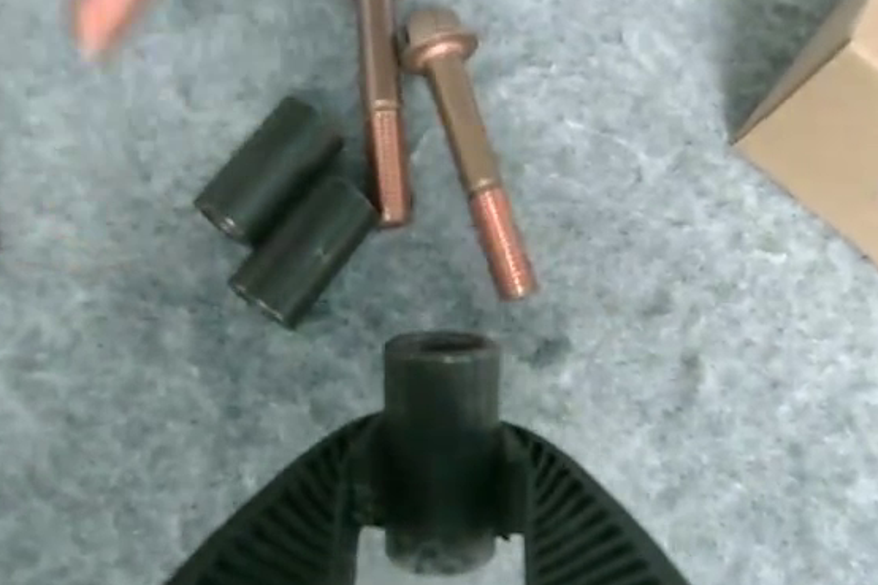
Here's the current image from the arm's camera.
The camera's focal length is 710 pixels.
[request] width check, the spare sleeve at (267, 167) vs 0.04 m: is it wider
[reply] No
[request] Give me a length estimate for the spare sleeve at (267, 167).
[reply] 0.036 m
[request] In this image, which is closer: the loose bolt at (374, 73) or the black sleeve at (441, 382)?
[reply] The black sleeve
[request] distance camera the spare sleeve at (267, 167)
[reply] 0.162 m
